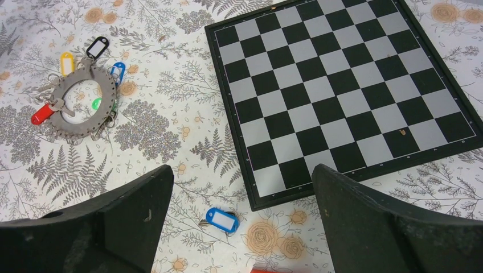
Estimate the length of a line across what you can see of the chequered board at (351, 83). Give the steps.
Real span ~ 29.9 cm
Endpoints: (234, 117), (435, 60)
Apparent span = sqrt((435 - 234)**2 + (117 - 60)**2) = 209 px
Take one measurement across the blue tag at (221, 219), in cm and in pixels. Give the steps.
Real span ~ 4.9 cm
Endpoints: (206, 212), (238, 228)
Apparent span = sqrt((238 - 206)**2 + (228 - 212)**2) = 36 px
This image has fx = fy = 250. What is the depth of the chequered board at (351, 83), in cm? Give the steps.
Distance = focal length * real span / apparent span = 250 * 29.9 / 209 = 35.8 cm
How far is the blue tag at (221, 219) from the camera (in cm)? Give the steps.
Distance = focal length * real span / apparent span = 250 * 4.9 / 36 = 34.0 cm
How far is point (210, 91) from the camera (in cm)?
40.6
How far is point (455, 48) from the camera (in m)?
0.370
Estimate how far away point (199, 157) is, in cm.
37.4
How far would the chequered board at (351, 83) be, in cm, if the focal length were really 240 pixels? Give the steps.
Distance = focal length * real span / apparent span = 240 * 29.9 / 209 = 34.3 cm
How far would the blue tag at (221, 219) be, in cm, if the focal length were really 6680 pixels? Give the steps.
Distance = focal length * real span / apparent span = 6680 * 4.9 / 36 = 909.2 cm
